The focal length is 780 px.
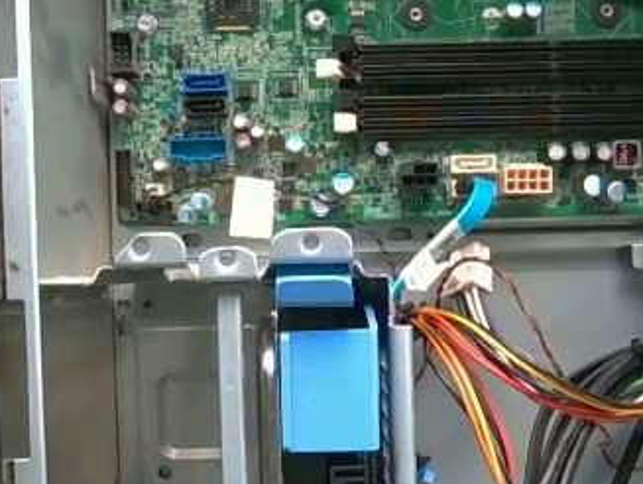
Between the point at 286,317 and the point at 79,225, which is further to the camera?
the point at 79,225

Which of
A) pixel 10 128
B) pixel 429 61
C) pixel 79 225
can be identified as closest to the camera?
pixel 10 128

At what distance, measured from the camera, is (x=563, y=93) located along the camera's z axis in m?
0.308

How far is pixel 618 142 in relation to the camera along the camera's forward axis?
1.001ft

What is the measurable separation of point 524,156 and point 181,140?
0.134m

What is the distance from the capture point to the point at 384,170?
31.0cm

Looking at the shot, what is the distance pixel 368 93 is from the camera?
1.011 feet

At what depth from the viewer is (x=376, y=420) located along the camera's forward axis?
0.166 m

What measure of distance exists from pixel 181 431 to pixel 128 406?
0.024m

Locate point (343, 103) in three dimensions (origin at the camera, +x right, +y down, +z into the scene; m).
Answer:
(0.008, -0.053, 0.306)

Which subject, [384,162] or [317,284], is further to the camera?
[384,162]

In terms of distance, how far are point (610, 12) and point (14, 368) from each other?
26.4 cm

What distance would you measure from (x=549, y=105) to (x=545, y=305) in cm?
8.1

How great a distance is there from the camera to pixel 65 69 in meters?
0.257

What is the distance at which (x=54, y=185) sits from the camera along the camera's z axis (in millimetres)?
240

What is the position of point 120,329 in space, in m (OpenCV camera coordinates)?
(-0.083, 0.036, 0.321)

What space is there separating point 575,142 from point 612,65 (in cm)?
3.5

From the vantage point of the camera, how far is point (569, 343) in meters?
0.321

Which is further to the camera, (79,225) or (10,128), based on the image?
(79,225)

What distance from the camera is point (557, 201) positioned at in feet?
1.022

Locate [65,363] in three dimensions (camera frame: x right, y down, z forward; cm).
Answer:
(-8.3, 3.9, 24.8)

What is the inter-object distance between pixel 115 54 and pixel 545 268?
192mm

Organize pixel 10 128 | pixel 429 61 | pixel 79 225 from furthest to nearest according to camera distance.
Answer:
pixel 429 61 > pixel 79 225 > pixel 10 128
